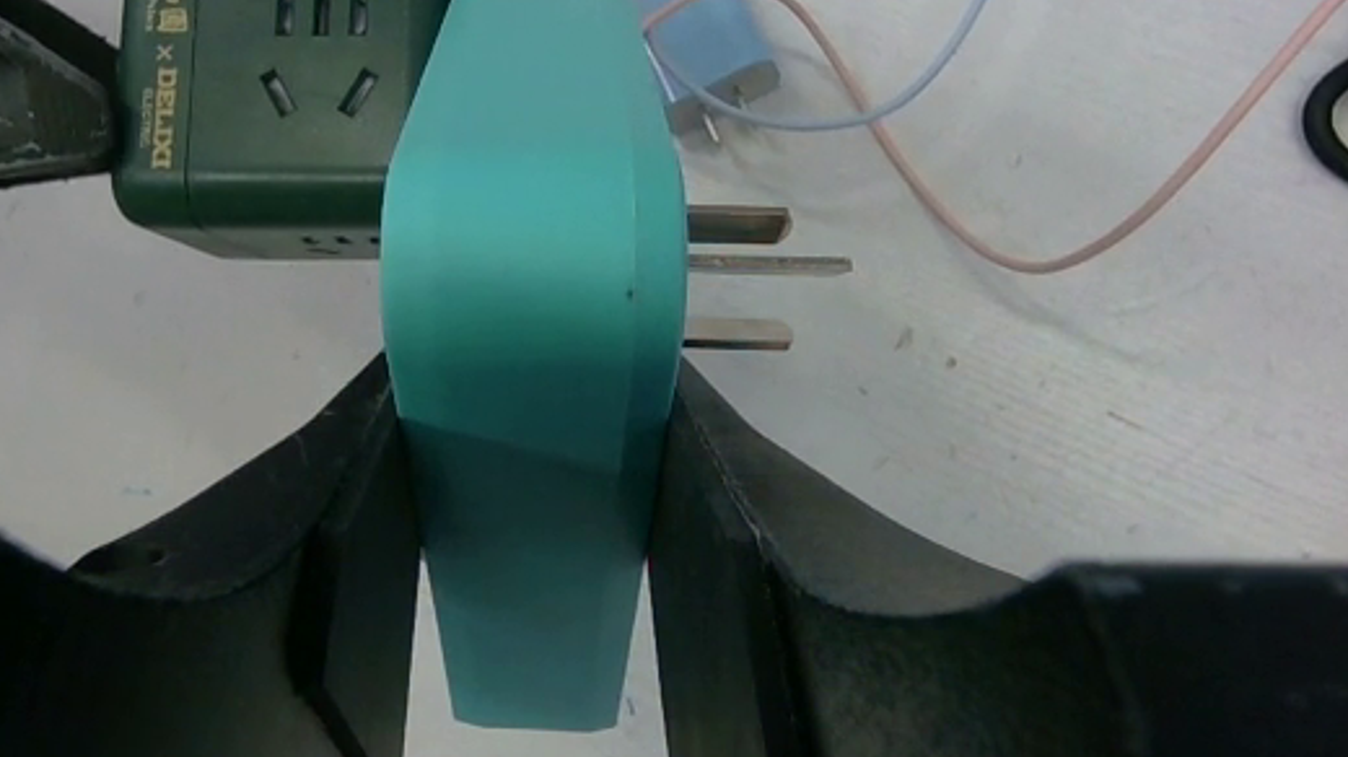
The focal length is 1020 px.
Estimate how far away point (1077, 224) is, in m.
0.302
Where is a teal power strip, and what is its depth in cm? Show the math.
Location: (532, 257)
Endpoints: (387, 337), (680, 337)
Size in the image = 680 - 387 = 293 px
Physical size ≈ 3.0 cm
Depth = focal length · physical size / size in the image = 1020 · 3.0 / 293 = 10.4 cm
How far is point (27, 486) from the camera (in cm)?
42.6
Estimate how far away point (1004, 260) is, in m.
0.295
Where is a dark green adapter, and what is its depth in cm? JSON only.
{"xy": [278, 34], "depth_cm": 17.2}
